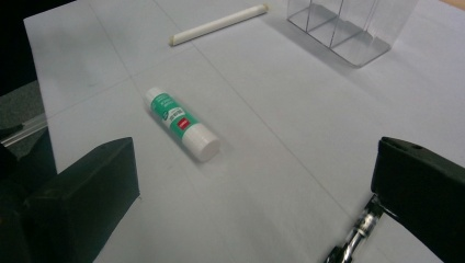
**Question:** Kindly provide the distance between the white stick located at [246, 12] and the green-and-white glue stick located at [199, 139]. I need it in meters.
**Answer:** 0.215

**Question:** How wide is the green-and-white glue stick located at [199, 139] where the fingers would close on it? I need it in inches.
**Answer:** 0.9

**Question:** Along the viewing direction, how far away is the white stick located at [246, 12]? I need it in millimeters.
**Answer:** 330

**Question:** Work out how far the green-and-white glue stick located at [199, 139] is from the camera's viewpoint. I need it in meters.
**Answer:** 0.210

